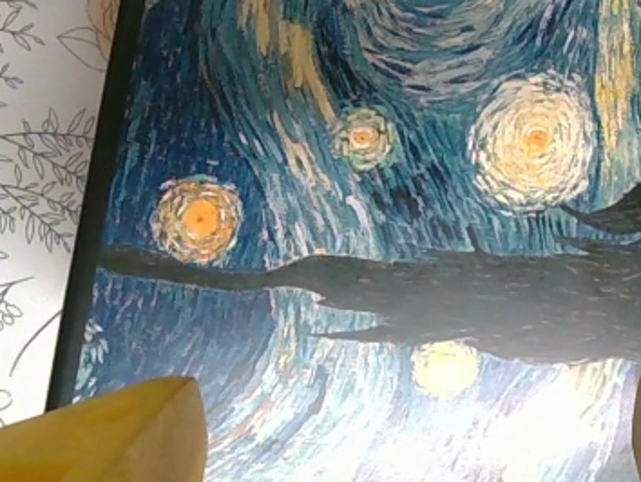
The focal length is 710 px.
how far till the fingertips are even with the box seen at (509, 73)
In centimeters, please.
8
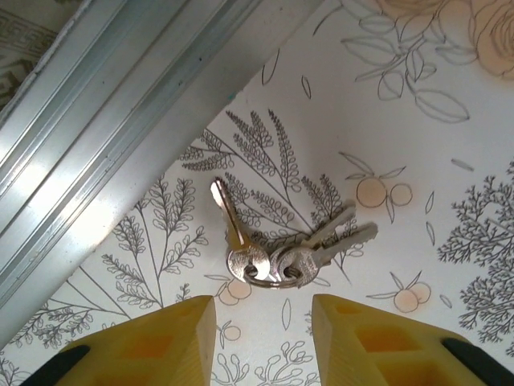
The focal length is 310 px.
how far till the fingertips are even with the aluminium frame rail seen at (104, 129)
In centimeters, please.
4
